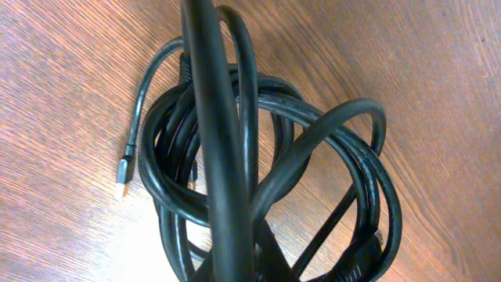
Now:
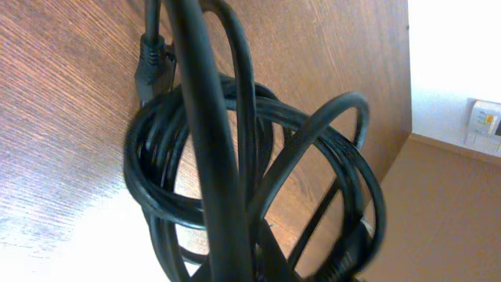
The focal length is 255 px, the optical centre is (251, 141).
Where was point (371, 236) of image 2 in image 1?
moved
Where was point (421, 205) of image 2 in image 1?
out of view
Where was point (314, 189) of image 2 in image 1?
[468, 261]
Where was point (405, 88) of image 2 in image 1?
out of view
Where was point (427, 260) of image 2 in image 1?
out of view
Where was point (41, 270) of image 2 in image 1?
out of view
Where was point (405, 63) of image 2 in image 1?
out of view
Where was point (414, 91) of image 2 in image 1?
out of view
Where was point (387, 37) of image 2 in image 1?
out of view
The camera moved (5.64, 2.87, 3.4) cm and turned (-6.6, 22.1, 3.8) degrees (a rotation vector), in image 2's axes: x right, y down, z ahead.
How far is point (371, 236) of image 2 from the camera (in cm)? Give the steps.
Same point in image 1: it moved, so can't triangulate
Depth ≈ 13.3 cm
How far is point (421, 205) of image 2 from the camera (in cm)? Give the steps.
Same point in image 1: out of view, so can't triangulate
Depth ≈ 74.1 cm
